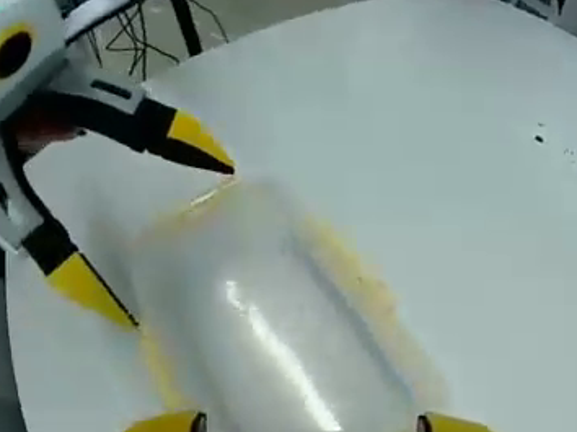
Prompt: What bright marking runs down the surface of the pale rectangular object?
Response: a white streak of glare

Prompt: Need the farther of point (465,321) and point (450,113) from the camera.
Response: Point (450,113)

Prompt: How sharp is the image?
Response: somewhat blurry

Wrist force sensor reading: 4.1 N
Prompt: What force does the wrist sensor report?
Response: The wrist sensor reports a force of 4.1 N.

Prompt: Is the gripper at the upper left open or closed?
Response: The gripper at the upper left is open.

